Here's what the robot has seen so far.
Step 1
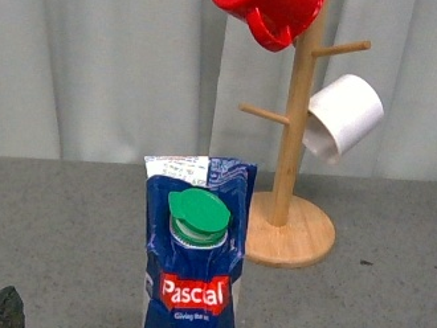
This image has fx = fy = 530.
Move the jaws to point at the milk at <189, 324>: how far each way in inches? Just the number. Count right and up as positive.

-0.4, -4.9

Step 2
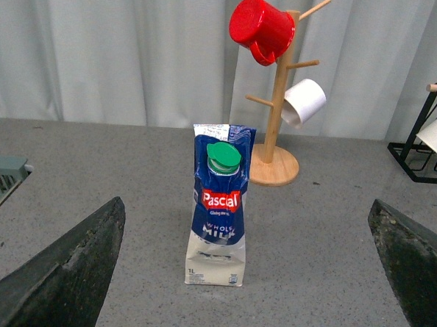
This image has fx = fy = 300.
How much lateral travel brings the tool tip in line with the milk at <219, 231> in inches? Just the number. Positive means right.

-0.3

